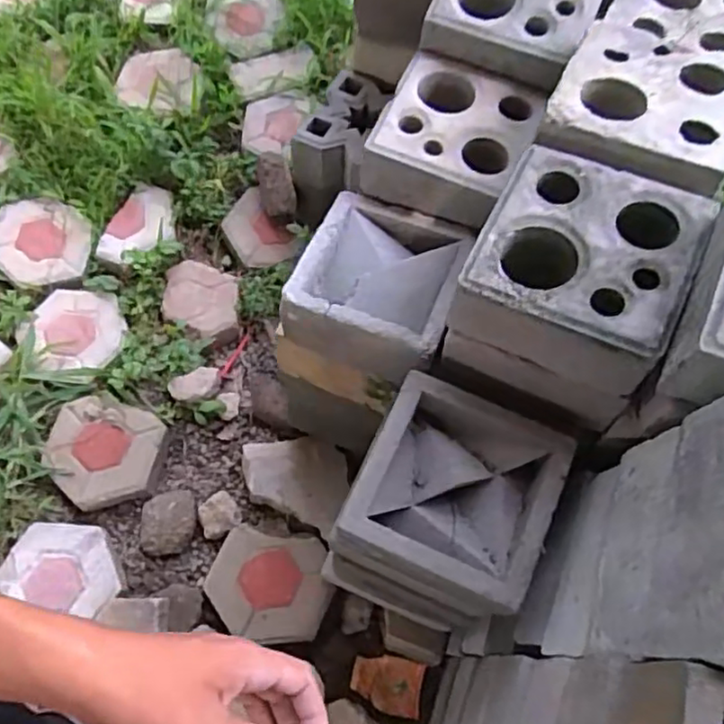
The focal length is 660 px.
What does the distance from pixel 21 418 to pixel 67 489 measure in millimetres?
148

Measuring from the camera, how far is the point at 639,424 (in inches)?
28.20

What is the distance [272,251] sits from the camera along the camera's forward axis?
137.5 centimetres

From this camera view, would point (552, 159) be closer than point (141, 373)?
Yes

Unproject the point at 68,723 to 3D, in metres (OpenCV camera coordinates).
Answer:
(-0.426, 0.526, 0.895)

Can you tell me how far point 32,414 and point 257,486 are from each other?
0.438 metres

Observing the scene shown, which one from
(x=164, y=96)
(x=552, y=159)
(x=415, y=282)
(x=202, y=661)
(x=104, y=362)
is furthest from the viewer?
(x=164, y=96)

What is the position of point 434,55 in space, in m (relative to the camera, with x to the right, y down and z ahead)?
(0.096, -0.416, 0.942)

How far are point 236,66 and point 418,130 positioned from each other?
791mm

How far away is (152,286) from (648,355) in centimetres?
95.7

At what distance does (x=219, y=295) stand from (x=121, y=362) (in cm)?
22.9

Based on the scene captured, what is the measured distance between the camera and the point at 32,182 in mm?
1329

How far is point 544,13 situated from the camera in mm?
904

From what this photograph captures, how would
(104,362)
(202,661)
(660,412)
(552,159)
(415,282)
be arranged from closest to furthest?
(202,661) < (660,412) < (552,159) < (415,282) < (104,362)

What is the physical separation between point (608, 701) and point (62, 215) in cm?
126.6

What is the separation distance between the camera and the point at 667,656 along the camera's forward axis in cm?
45.9

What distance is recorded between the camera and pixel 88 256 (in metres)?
1.306

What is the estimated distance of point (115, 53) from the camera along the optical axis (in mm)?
1463

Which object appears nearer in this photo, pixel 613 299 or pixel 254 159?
pixel 613 299

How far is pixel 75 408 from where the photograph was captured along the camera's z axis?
3.749 feet

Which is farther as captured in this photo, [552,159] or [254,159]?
[254,159]

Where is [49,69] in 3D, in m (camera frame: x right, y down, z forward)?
(-0.685, -0.636, 1.437)

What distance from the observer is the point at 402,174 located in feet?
2.809
